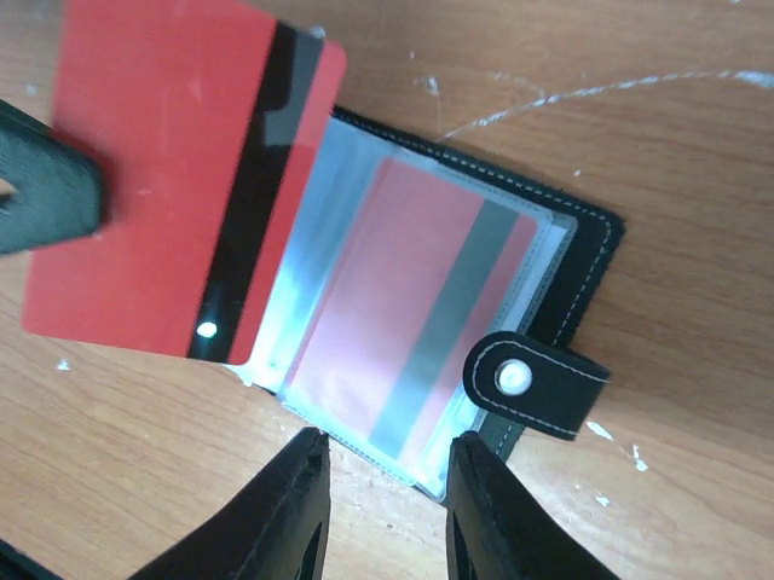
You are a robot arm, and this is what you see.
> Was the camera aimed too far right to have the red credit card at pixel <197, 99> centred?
Yes.
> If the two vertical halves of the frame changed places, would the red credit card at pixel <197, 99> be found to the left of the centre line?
No.
